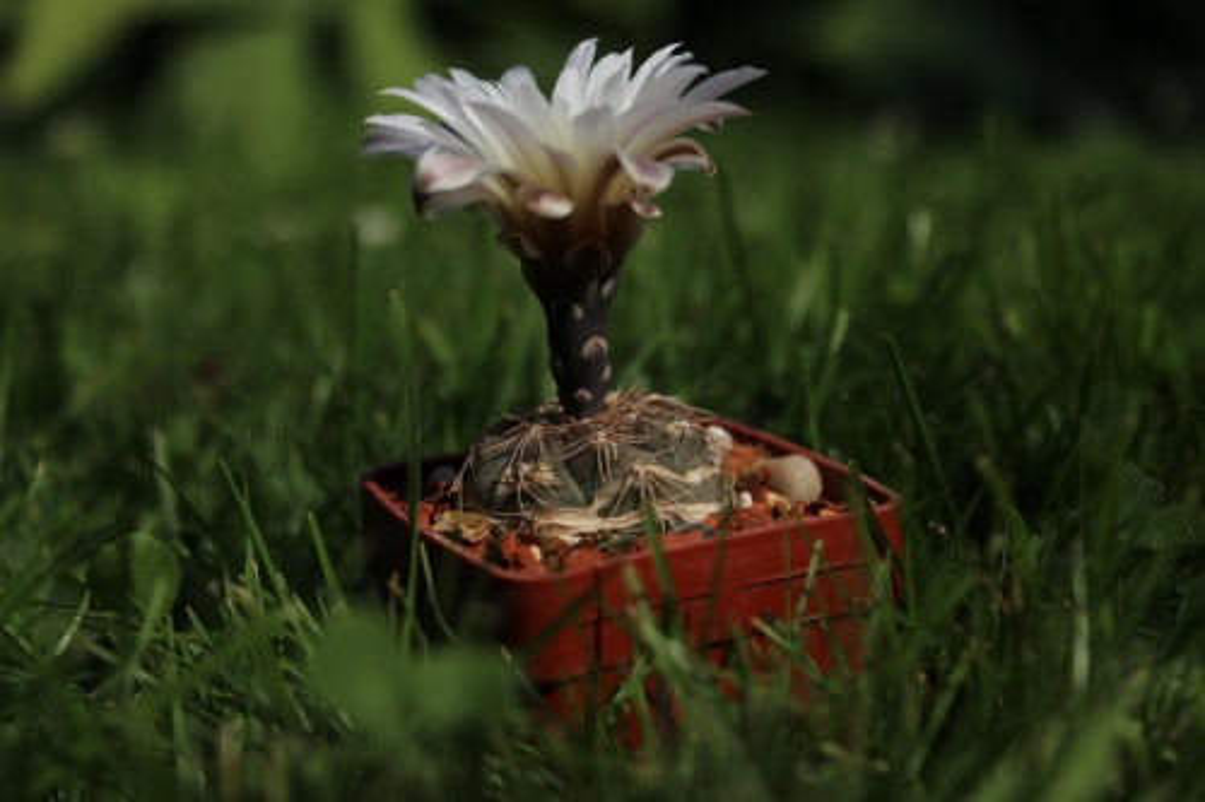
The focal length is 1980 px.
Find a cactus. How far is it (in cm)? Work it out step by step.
Pixel: (596, 470)
Endpoints: (461, 478), (721, 466)
Size in the image = sqrt((721 - 461)^2 + (478 - 466)^2) = 260 px
Actual size: about 3.6 cm
Distance from the camera = focal length * actual size / size in the image = 1980 * 3.6 / 260 = 27.4 cm
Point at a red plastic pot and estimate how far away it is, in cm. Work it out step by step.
Pixel: (603, 593)
Endpoints: (381, 584), (897, 574)
Size in the image = sqrt((897 - 381)^2 + (584 - 574)^2) = 516 px
Actual size: about 6.8 cm
Distance from the camera = focal length * actual size / size in the image = 1980 * 6.8 / 516 = 26.1 cm
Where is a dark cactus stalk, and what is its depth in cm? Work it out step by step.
Pixel: (577, 323)
Endpoints: (574, 249), (582, 420)
Size in the image = sqrt((582 - 574)^2 + (420 - 249)^2) = 171 px
Actual size: about 2.4 cm
Distance from the camera = focal length * actual size / size in the image = 1980 * 2.4 / 171 = 27.8 cm
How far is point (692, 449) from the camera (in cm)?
27.9
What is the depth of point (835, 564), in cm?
27.2
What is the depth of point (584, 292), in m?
0.277
